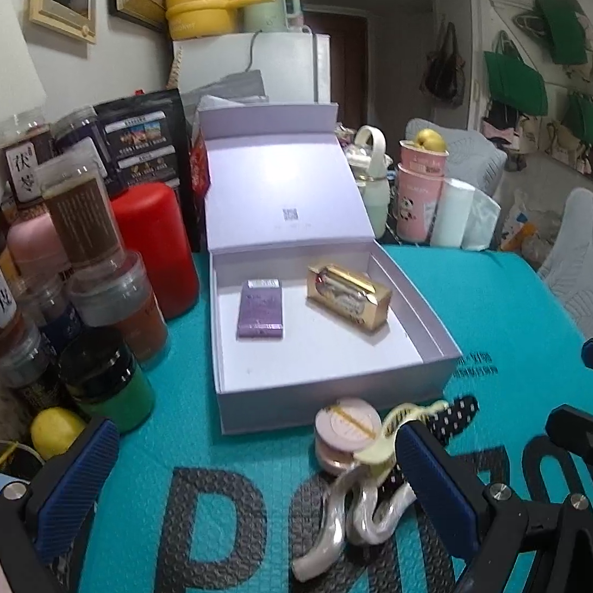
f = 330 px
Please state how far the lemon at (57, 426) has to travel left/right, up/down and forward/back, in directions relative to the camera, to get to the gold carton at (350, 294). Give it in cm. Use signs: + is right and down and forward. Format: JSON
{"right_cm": 27.5, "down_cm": -11.9, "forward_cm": 12.6}
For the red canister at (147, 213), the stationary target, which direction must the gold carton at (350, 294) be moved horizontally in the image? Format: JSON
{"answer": "left"}
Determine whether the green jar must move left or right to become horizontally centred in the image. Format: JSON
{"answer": "right"}
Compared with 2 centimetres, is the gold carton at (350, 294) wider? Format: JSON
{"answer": true}
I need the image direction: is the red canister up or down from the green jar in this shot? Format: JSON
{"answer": "up"}
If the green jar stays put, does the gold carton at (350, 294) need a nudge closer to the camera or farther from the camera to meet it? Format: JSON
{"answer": "closer"}
